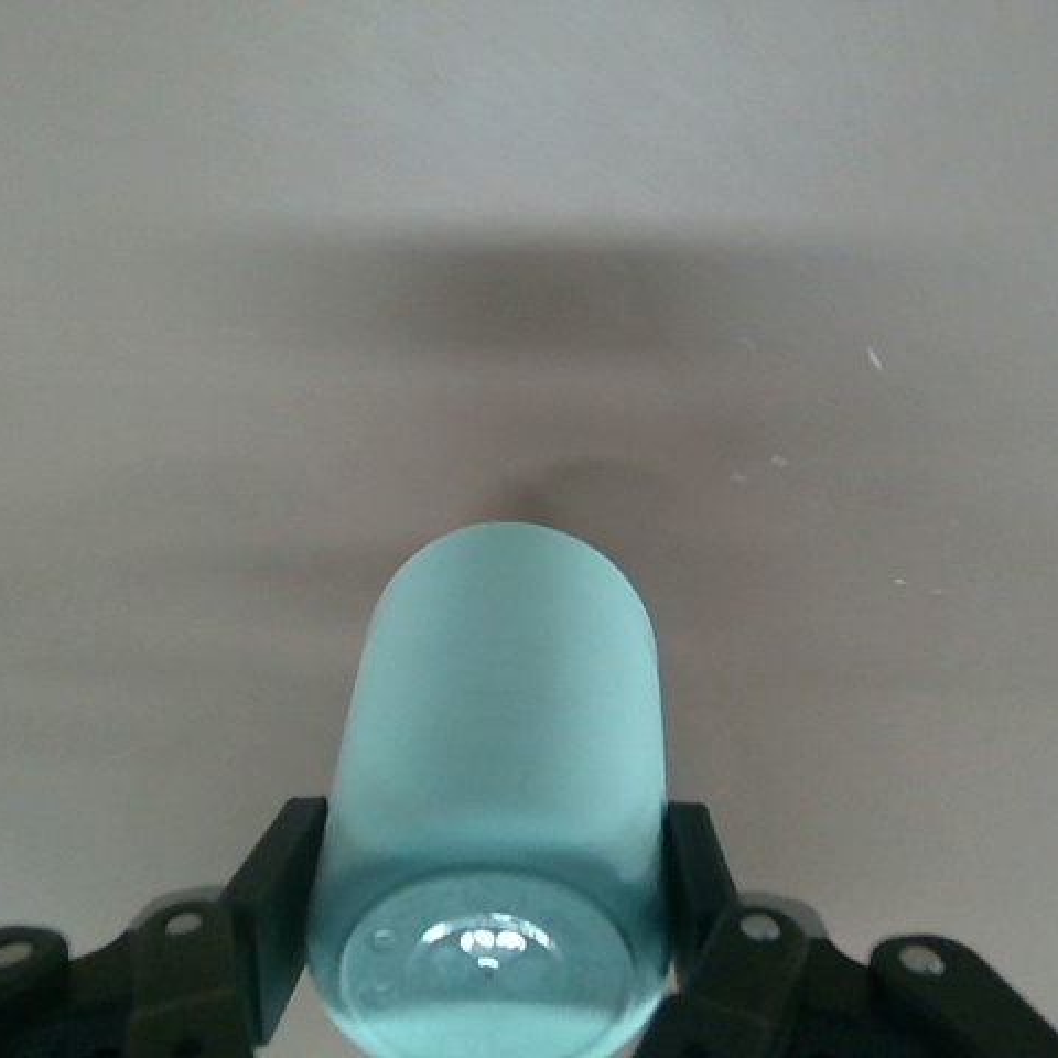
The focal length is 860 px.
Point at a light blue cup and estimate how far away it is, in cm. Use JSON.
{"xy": [488, 915], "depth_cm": 11.5}
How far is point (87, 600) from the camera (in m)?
0.292
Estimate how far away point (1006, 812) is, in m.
0.331
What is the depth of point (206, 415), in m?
0.267
